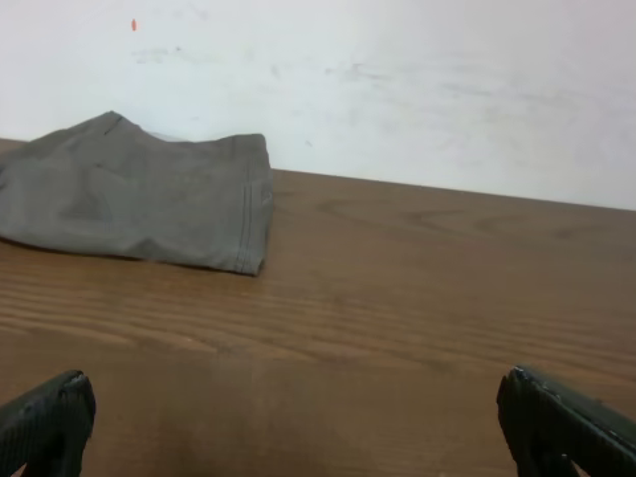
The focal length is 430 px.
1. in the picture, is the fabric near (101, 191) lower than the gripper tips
no
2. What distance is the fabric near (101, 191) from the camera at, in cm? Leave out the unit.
42.8
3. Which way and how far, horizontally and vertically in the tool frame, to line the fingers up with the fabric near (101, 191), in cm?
left: 19.6 / down: 7.3
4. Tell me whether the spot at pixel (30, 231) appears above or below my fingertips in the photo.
above
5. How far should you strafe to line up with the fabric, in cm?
left: 19.6
